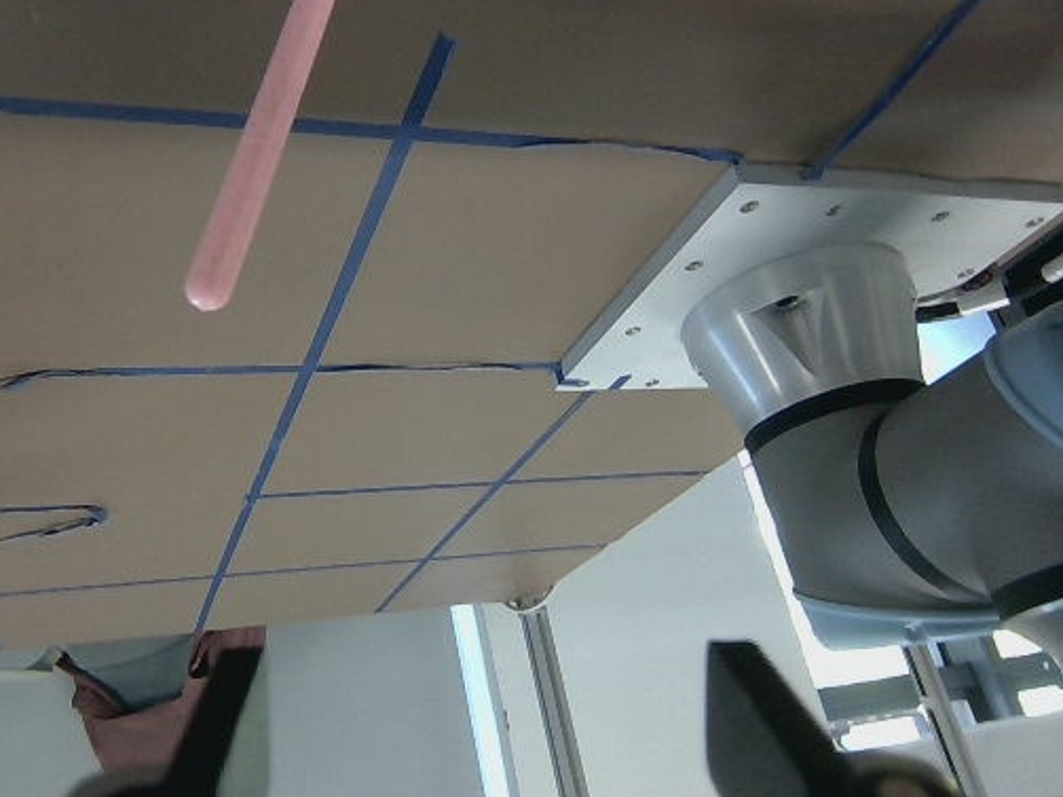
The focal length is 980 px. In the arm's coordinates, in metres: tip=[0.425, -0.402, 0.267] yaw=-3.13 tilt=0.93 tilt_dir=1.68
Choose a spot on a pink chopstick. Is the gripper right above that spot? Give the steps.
Pink chopstick: at (246, 189)
Going straight down, the gripper lands: above the picture
Gap right in the picture ≈ -0.033 m
Gap up in the picture ≈ 0.001 m
Picture right, in the arm's axes = (cos(yaw), sin(yaw)) = (cos(-3.13), sin(-3.13)) = (-1.000, -0.012)
Picture up, in the arm's axes = (-sin(yaw), cos(yaw)) = (0.012, -1.000)
Move = gap right × picture right + gap up × picture up = -0.033 × (-1.000, -0.012) + 0.001 × (0.012, -1.000) = (0.033, -0.001) m
Target = tip + move = (0.425, -0.402) + (0.033, -0.001) = (0.458, -0.403) m
Length of the move = √(0.033² + (-0.001)²) = 0.033 m
Lined up (within 0.02 m)? 0.033 ≥ 0.02, so no
